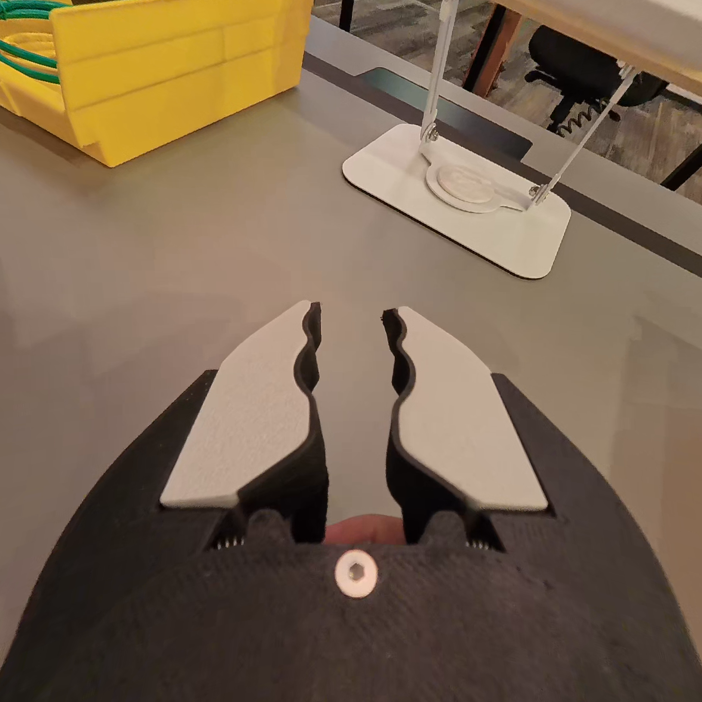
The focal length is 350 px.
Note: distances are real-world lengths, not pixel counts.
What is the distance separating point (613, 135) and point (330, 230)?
317.3 cm

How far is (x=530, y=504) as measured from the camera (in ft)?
0.208

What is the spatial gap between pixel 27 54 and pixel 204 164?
132mm

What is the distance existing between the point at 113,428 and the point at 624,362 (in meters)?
0.358

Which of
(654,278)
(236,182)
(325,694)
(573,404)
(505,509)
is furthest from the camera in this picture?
(654,278)

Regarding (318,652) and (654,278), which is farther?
(654,278)

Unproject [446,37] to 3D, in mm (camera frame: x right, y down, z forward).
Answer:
(81, -267, 282)

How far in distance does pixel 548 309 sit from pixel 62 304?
356mm

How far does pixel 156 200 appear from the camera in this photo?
0.274 m

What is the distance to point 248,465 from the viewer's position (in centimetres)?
6.9

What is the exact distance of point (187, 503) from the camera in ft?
0.208

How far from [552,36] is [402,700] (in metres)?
2.027

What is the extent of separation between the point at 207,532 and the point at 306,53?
24.30 inches

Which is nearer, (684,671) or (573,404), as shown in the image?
(684,671)

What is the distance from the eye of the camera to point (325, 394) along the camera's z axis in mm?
216

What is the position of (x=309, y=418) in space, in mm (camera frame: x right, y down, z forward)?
(-9, 15, 79)

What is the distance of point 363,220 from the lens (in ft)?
1.016

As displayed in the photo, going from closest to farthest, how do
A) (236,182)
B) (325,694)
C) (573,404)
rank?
(325,694)
(573,404)
(236,182)

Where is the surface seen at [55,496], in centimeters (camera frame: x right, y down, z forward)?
(-13.6, 6.6, 16.5)

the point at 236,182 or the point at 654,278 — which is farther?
the point at 654,278

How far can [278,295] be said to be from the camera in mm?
249

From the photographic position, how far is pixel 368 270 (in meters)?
0.278

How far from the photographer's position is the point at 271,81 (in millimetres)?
371
